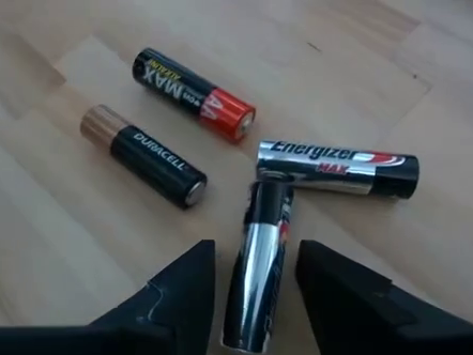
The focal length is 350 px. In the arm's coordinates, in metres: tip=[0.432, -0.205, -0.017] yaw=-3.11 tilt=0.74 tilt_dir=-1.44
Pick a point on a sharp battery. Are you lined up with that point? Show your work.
Sharp battery: pixel (257, 272)
Spot straight below the gripper: (256, 253)
Gap right in the picture ≈ 0.000 m
Gap up in the picture ≈ -0.009 m
Picture right, in the arm's axes = (cos(yaw), sin(yaw)) = (cos(-3.11), sin(-3.11)) = (-1.000, -0.032)
Picture up, in the arm's axes = (-sin(yaw), cos(yaw)) = (0.032, -1.000)
Move = gap right · picture right + gap up · picture up = 0.000 · (-1.000, -0.032) + (-0.009) · (0.032, -1.000) = (0.000, 0.009) m
New position = tip + move = (0.432, -0.205) + (0.000, 0.009) = (0.432, -0.196) m
Distance to move = √(0.000² + 0.009²) = 0.009 m
Lined up (within 0.02 m)? 0.009 < 0.02, so yes
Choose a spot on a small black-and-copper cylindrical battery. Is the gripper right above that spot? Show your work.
Small black-and-copper cylindrical battery: pixel (157, 165)
Spot straight below the gripper: (256, 253)
Gap right in the picture ≈ -0.028 m
Gap up in the picture ≈ 0.023 m
Picture right, in the arm's axes = (cos(yaw), sin(yaw)) = (cos(-3.11), sin(-3.11)) = (-1.000, -0.032)
Picture up, in the arm's axes = (-sin(yaw), cos(yaw)) = (0.032, -1.000)
Move = gap right · picture right + gap up · picture up = -0.028 · (-1.000, -0.032) + 0.023 · (0.032, -1.000) = (0.029, -0.022) m
New position = tip + move = (0.432, -0.205) + (0.029, -0.022) = (0.461, -0.227) m
Distance to move = √(0.029² + (-0.022)²) = 0.036 m
Lined up (within 0.02 m)? 0.036 ≥ 0.02, so no
